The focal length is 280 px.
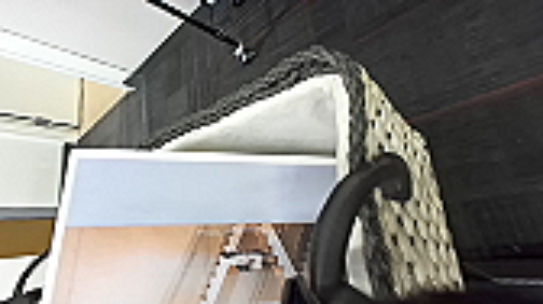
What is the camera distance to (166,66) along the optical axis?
6.077 ft

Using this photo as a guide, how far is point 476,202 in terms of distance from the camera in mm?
698

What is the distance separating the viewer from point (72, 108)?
298.2cm

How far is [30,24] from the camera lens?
146.5cm

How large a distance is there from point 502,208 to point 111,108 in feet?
8.644

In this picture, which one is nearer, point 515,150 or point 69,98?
point 515,150

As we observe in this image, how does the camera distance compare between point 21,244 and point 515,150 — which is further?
point 21,244

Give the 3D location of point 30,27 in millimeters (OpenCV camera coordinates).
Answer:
(-1238, -675, 1488)

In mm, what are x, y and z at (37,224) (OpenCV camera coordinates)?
(-1071, 332, 1326)

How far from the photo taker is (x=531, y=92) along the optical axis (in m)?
0.651

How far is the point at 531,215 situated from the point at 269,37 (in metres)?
1.067

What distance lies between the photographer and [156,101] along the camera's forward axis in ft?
6.187

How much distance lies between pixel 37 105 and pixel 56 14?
1775 mm

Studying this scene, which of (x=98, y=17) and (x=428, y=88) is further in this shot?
(x=98, y=17)

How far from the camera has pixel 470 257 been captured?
0.696 meters

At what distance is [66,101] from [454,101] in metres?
3.414

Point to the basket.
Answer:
(405,211)

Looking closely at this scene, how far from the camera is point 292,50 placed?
3.791ft
